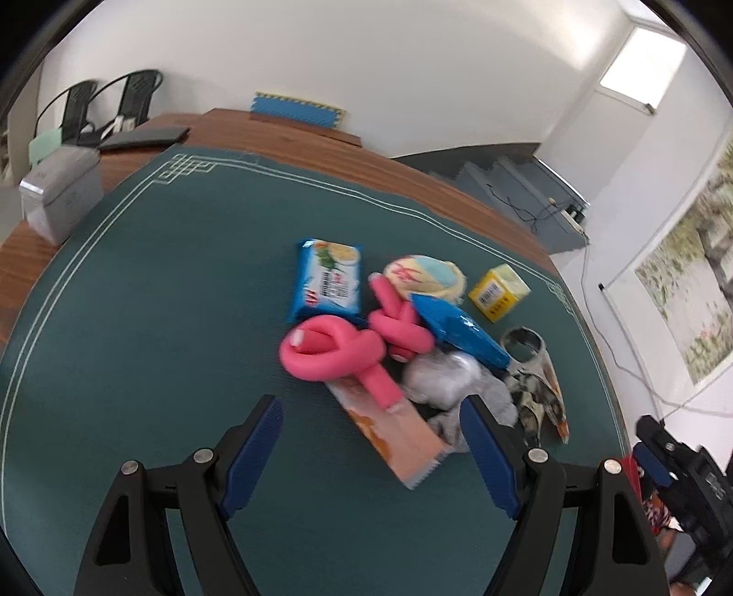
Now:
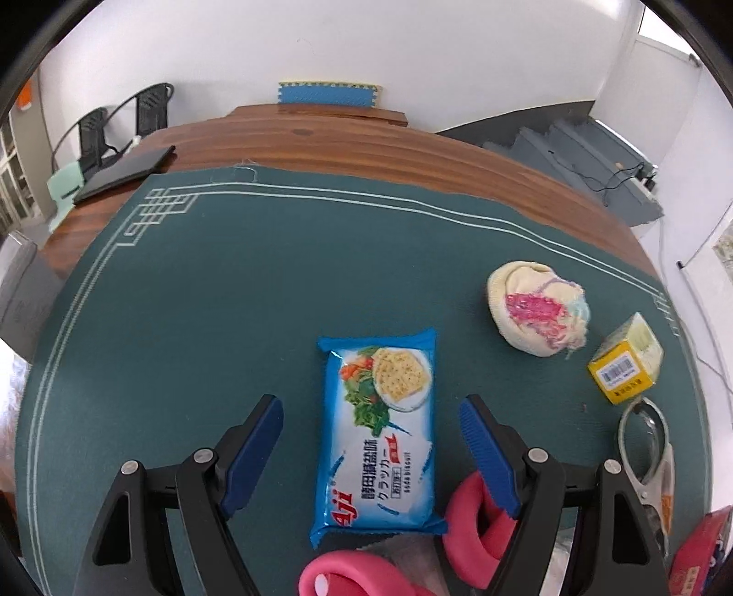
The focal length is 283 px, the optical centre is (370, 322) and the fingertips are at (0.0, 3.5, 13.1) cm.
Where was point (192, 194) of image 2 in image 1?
[212, 162]
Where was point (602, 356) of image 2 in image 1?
[477, 286]
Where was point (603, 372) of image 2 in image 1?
[479, 298]
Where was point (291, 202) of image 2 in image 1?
[284, 182]
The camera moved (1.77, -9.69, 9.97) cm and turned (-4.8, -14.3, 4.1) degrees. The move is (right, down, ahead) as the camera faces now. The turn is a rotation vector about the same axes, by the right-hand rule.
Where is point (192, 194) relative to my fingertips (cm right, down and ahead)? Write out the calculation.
Match in image 1: (212, 162)
Lens distortion: too large to triangulate
Depth by eye ≈ 19.7 cm
Right of the camera ≈ -15.9 cm
Down from the camera ≈ -11.5 cm
Offset = (right, down, depth) − fingertips = (-15.9, -11.5, 19.7) − (0.0, 3.5, 13.1) = (-15.9, -15.0, 6.6) cm
Between the fingers? no
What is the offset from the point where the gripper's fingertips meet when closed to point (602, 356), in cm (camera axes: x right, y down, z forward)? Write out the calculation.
Match in image 1: (477, 286)
Lens distortion: too large to triangulate
Depth by eye ≈ 15.2 cm
Right of the camera ≈ 16.9 cm
Down from the camera ≈ 2.5 cm
Offset = (right, down, depth) − fingertips = (16.9, 2.5, 15.2) − (0.0, 3.5, 13.1) = (16.9, -1.0, 2.1) cm
Between the fingers? no
